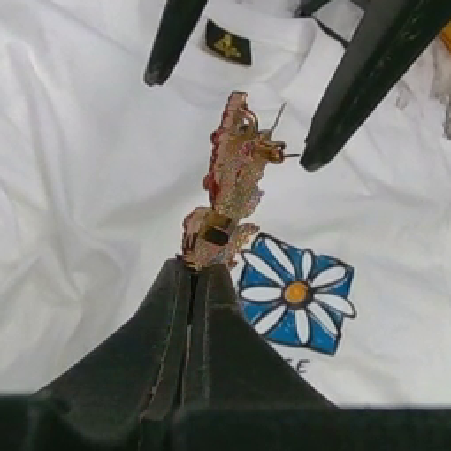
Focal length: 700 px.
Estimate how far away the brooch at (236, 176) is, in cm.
15.7
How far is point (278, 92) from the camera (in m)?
0.520
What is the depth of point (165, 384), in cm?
8.3
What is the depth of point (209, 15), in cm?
52.7
